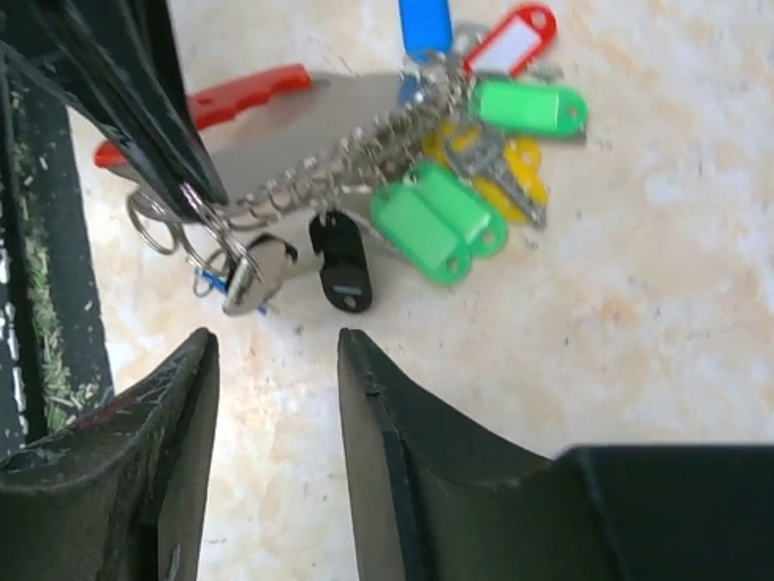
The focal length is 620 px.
To fit around the red tag at (527, 30), the fingers should spread 2.2 cm.
In real life, the red tag at (527, 30) is about 3.9 cm long.
Looking through the camera, the red tag at (527, 30) is about 27.3 cm away.
